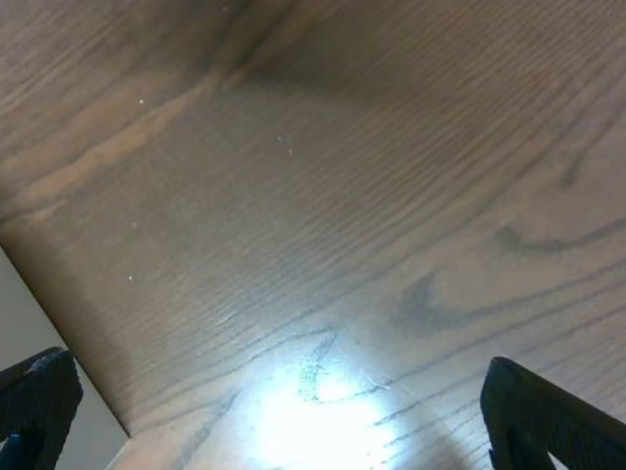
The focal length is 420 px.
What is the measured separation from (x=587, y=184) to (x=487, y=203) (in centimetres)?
6.3

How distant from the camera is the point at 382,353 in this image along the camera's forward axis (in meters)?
0.29

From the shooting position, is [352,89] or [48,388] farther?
[352,89]

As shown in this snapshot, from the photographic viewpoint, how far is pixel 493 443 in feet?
0.31

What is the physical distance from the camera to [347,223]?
28.9 centimetres

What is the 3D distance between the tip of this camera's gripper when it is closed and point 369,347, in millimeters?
210

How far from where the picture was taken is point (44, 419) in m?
0.08

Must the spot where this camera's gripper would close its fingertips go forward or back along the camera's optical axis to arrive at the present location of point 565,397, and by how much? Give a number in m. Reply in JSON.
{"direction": "back", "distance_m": 0.019}

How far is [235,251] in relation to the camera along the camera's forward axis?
0.951ft

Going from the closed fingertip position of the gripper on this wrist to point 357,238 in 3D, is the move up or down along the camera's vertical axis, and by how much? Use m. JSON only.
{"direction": "up", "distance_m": 0.032}

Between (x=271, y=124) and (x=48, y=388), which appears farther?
(x=271, y=124)

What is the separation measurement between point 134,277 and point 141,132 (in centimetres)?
10.2

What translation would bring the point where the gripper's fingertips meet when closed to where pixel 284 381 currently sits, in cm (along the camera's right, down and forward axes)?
(-1.1, 6.8, 20.1)

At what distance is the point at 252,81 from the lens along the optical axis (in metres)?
0.28

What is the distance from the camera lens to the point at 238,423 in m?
0.30

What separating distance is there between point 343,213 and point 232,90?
4.41 inches

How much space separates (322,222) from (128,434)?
0.688ft

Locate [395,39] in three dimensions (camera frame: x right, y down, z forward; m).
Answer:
(0.053, -0.128, 0.281)

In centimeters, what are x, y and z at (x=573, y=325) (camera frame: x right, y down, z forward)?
(17.0, 5.9, 29.3)

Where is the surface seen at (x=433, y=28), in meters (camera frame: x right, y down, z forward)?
(0.078, -0.134, 0.281)

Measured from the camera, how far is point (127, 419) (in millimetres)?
298

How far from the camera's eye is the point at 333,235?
289mm

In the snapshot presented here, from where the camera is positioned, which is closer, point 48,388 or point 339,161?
point 48,388

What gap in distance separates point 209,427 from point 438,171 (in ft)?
0.78

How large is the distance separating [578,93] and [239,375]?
0.29 metres
